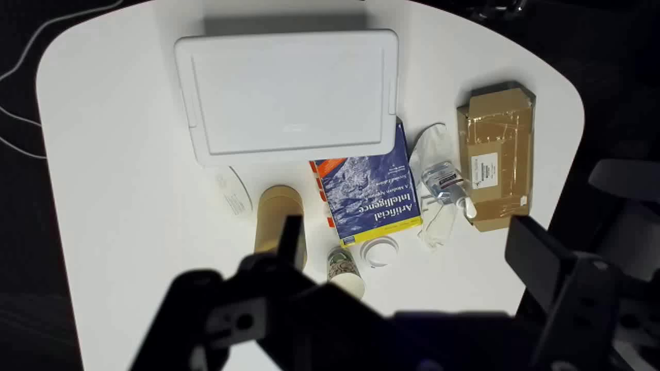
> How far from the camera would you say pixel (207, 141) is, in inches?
About 23.8 inches.
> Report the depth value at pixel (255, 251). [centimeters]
About 63.2 centimeters.
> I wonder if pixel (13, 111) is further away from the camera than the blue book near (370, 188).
Yes.
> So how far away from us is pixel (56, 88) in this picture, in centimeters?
About 66.1 centimeters.
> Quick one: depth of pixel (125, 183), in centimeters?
About 75.1 centimeters.
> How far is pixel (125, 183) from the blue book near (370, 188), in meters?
About 0.489 meters.
